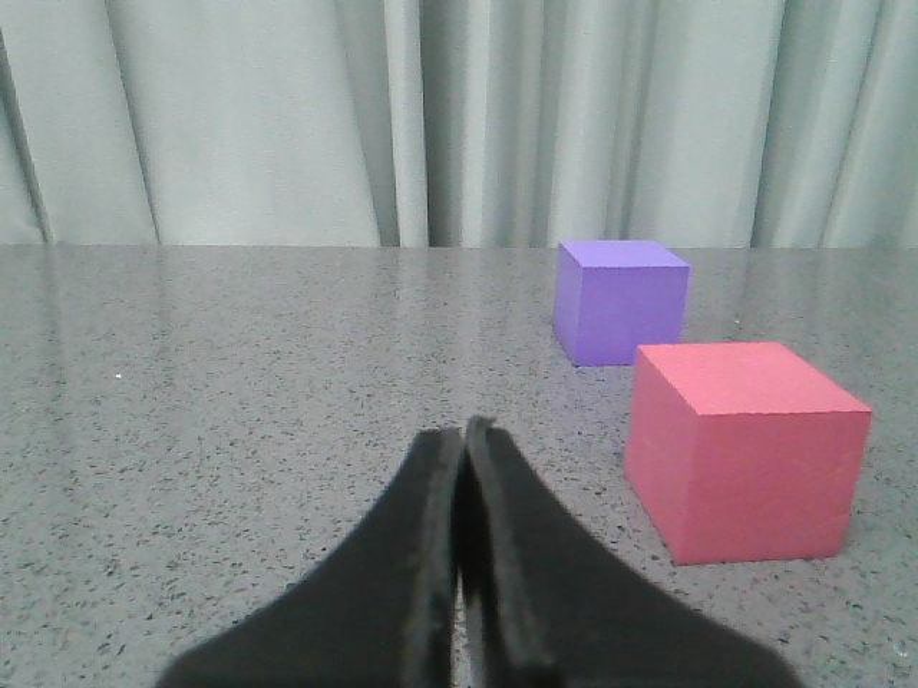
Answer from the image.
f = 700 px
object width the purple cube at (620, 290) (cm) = 7.8
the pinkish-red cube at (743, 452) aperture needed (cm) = 8.5
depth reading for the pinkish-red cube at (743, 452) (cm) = 23.3
